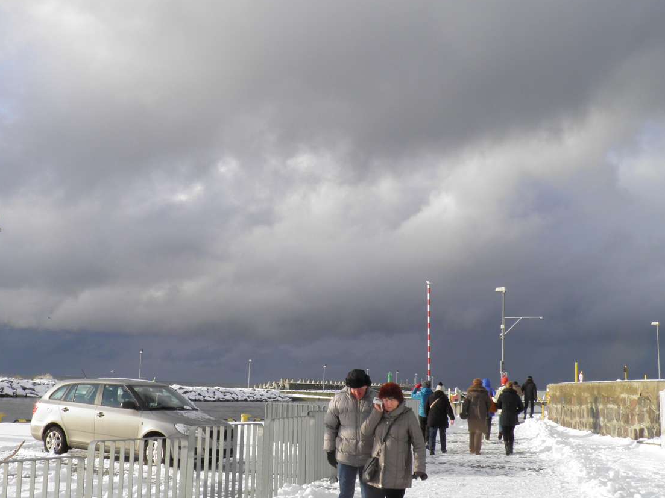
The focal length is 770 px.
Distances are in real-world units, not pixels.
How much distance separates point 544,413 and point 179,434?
33.3 meters

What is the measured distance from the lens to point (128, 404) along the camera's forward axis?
13.6 meters

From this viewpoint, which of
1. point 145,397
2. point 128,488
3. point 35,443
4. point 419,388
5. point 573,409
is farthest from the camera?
point 573,409

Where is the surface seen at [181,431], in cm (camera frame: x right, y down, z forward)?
(-253, 304, 1290)

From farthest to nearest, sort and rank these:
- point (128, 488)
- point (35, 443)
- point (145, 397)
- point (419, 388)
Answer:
point (419, 388) > point (35, 443) > point (145, 397) > point (128, 488)

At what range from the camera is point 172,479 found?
7.98 meters

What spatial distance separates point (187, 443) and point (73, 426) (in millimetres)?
6709

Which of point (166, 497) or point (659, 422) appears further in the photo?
point (659, 422)

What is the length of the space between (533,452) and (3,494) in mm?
14919

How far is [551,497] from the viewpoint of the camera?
11.2 meters

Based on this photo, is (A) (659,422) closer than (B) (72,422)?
No

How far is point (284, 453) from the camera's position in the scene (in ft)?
35.2

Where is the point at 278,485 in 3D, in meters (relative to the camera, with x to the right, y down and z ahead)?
(-0.73, 3.17, 10.49)

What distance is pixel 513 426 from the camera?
1756 centimetres

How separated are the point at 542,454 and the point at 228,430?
10978 millimetres

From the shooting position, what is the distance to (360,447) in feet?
25.5

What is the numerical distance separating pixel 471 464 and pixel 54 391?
8286 millimetres

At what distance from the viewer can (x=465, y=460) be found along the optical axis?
1658 cm

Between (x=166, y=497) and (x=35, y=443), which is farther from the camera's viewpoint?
(x=35, y=443)

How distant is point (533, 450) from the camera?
1943cm

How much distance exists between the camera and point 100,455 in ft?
22.8

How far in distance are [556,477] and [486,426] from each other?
5.10 m

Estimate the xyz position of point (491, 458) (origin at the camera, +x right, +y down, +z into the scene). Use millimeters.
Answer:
(3377, 4490, 17045)
